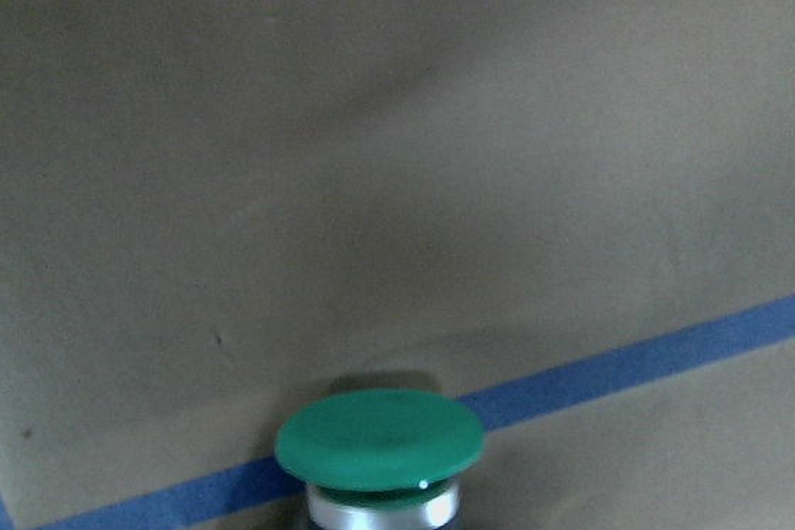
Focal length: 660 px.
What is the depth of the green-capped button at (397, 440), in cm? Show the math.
Actual size ≈ 3.7 cm
Edges: (277, 440), (481, 440)
Size in pixels = 481 - 277 = 204 px
Distance from the camera = focal length × actual size / size in pixels = 660 × 3.7 / 204 = 12.0 cm
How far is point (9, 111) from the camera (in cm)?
12.4
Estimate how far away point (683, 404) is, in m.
0.154
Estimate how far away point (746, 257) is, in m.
0.150
